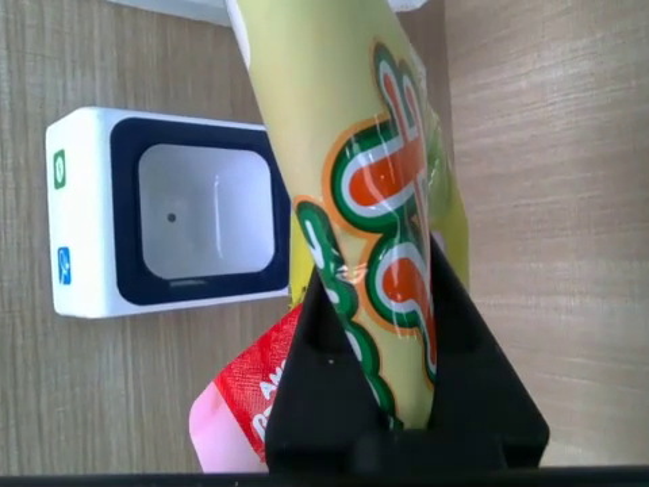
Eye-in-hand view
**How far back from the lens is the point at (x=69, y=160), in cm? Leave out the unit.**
20.7

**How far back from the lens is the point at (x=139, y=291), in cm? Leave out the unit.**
22.2

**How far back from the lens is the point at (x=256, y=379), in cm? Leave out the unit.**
12.4

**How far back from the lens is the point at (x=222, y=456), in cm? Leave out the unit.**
12.2

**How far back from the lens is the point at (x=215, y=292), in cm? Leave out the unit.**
24.9

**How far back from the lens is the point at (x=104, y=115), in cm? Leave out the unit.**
20.7

